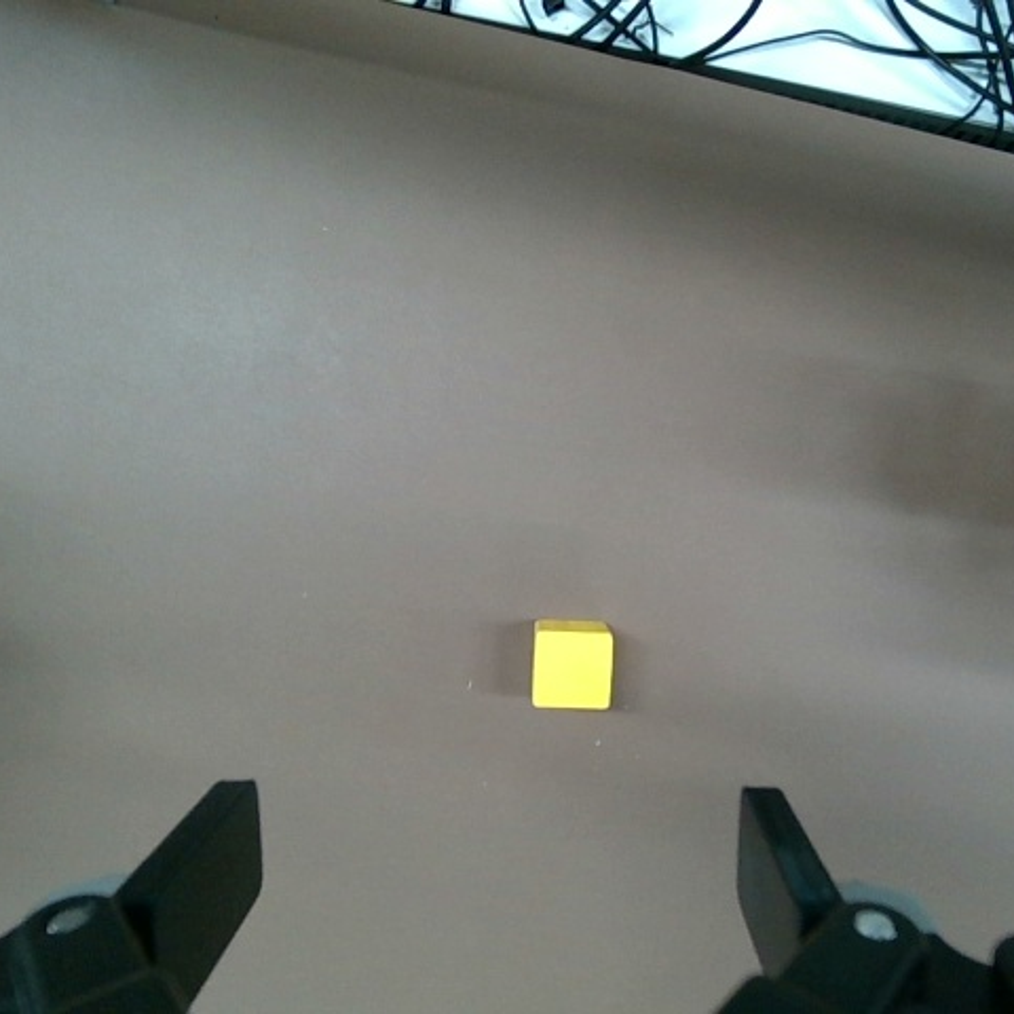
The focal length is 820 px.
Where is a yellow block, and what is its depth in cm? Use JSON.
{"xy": [571, 649], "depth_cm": 52.4}
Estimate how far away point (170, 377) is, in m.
0.565
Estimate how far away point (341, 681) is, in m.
0.572
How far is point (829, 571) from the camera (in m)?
0.574
